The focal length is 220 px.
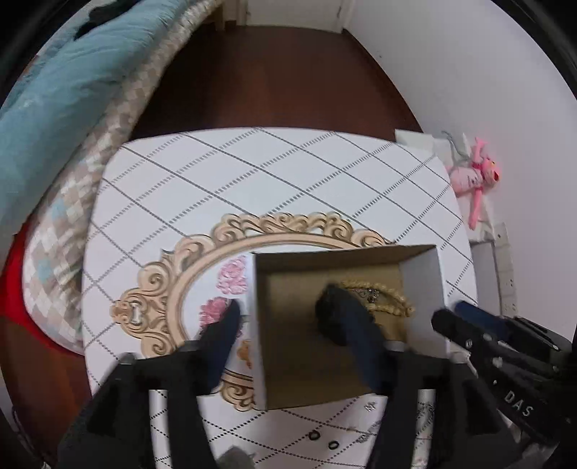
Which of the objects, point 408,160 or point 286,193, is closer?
point 286,193

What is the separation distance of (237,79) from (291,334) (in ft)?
3.87

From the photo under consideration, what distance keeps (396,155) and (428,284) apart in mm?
204

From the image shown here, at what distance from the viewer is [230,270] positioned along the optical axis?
214 millimetres

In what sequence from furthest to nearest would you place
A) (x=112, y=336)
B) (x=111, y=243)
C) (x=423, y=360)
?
(x=111, y=243) > (x=112, y=336) > (x=423, y=360)

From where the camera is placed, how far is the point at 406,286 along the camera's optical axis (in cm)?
22.6

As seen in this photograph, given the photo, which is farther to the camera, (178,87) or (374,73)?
(374,73)

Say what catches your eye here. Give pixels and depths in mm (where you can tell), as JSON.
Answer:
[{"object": "blue quilt", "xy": [54, 90]}, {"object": "open cardboard box", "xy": [422, 285], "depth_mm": 198}, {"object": "wooden bead bracelet", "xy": [390, 299]}, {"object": "patterned table", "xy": [252, 180], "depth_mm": 243}]

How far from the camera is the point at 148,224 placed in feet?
0.70

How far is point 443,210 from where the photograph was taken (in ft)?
0.91

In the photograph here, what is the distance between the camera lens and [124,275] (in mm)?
194

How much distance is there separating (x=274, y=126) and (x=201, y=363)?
2.978ft

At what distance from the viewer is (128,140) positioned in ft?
0.98

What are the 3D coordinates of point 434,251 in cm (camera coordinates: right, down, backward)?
(13.8, 0.6, -18.0)

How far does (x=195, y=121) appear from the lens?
768mm

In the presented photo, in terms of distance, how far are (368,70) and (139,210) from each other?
1.59 m

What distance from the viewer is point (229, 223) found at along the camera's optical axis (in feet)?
0.74

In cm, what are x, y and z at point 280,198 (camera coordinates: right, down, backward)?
(-1.2, -5.2, -24.2)
